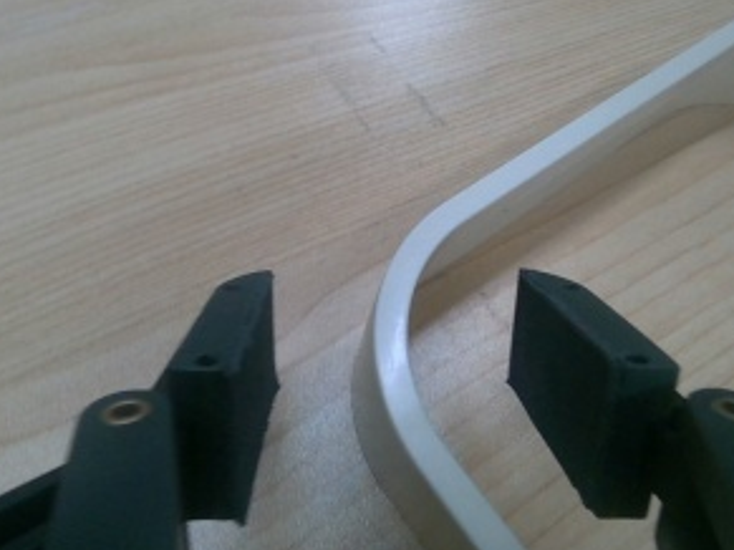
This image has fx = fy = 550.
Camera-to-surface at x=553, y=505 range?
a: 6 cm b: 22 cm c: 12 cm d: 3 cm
c
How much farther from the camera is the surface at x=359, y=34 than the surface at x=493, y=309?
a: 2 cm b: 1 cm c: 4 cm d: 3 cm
c
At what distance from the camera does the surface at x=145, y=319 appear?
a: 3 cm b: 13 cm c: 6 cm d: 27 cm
b
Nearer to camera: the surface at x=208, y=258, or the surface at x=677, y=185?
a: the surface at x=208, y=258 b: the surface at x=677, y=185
a
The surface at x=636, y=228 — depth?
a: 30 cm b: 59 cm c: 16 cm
c
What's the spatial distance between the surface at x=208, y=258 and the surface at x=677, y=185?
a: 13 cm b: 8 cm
a
